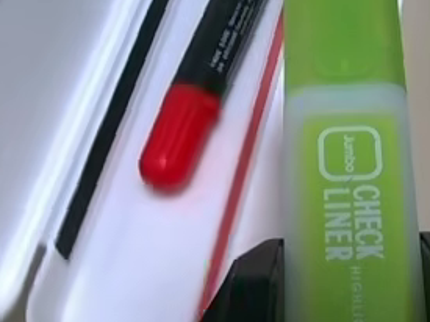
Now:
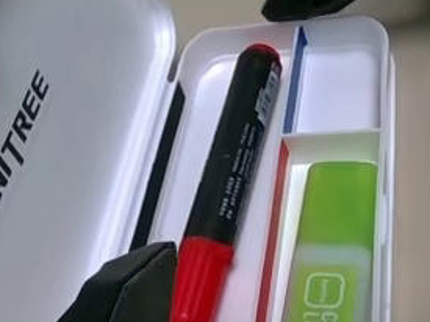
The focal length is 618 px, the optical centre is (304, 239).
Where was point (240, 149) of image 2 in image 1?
[239, 3]
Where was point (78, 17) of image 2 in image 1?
out of view
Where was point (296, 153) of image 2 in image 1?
hidden
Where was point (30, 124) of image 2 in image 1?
out of view
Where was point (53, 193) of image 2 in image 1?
[41, 16]
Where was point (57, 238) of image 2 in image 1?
[41, 64]
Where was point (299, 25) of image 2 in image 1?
out of view
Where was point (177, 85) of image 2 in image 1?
out of view
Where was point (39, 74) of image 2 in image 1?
out of view
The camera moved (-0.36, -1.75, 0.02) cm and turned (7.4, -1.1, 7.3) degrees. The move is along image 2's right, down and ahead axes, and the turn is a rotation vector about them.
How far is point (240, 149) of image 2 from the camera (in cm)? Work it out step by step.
In image 1: (239, 3)
Lens distortion: small
Corrected for the turn = (239, 3) rotated by (-7.4, 1.1, -7.3) degrees = (230, 100)
Disparity in y = 100 - 149 = -49 px
Pixels from centre = 100 - 239 = -139 px
Depth = (focal length × move down - pixels from centre × move ahead) / disparity = (618 × (-1.75) - (-139) × 0.02) / (-49) = (-1081.5 - (-2.78)) / (-49) = -1078.72 / (-49) = 22.0 cm
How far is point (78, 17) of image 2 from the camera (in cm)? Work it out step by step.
In image 1: out of view, so can't triangulate
Estimated depth ≈ 20.3 cm
